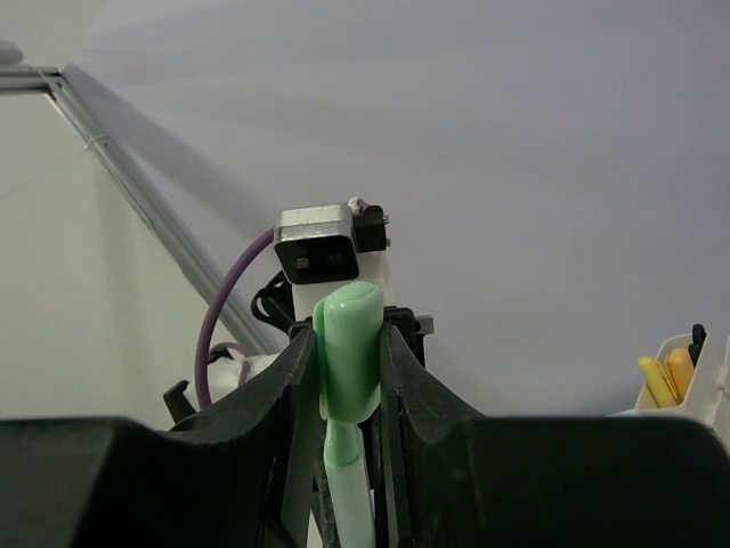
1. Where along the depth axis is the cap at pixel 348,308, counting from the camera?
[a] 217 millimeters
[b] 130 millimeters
[b] 130 millimeters
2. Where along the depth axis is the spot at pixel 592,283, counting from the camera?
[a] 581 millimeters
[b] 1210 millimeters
[a] 581 millimeters
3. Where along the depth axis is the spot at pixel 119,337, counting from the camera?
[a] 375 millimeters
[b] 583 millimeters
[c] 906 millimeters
[c] 906 millimeters
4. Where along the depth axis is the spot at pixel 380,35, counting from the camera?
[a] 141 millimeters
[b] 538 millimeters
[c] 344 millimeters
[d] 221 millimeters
[b] 538 millimeters
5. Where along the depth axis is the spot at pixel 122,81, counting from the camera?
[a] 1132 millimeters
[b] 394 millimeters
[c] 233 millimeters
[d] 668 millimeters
[d] 668 millimeters
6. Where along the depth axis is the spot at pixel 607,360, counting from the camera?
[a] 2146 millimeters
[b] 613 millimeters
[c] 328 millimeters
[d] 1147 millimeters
[b] 613 millimeters
